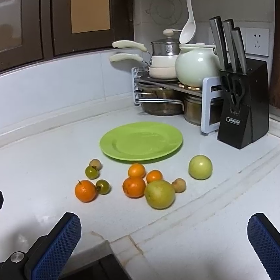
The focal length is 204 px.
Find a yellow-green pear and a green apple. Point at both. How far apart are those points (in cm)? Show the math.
Yellow-green pear: pixel (160, 194), depth ≈ 32.3 cm
Green apple: pixel (200, 167), depth ≈ 39.3 cm
Offset across the image ≈ 8.6 cm
Depth offset = 39.3 - 32.3 = 7.0 cm
Total distance = √(offset across the image² + depth offset²) = √(8.6² + 7.0²) = 11.1 cm
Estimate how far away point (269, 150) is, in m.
0.506
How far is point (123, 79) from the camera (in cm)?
79.7
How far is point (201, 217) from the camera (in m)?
0.322
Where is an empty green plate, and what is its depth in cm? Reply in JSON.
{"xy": [140, 141], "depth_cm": 55.5}
